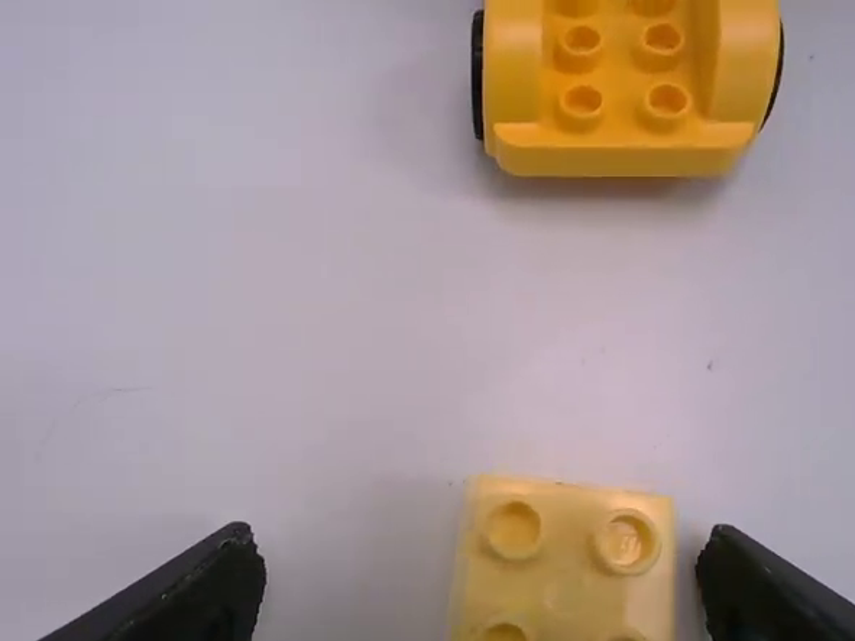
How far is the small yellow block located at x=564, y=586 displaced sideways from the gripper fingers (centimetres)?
1.3 to the right
